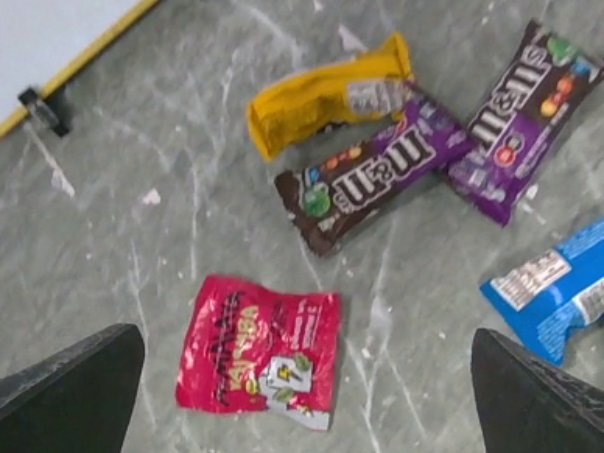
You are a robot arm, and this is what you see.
Question: So how far is point (x=439, y=156) from point (x=117, y=28) in centimeters? Just the number.
Answer: 25.4

Question: So how far is point (x=452, y=97) from point (x=201, y=61) in centimeters? Just the number.
Answer: 18.4

Question: So how far is point (x=145, y=137) from point (x=347, y=39) in centimeters? Just the number.
Answer: 16.2

Question: What's the z-distance of point (x=201, y=61) from the camera in centimeters? Just the number.
Answer: 45.9

Question: What's the depth to point (x=452, y=97) in centimeters? Just the number.
Answer: 40.3

Question: distance camera point (x=145, y=137)
(Unit: centimeters) Just the number.
Answer: 45.7

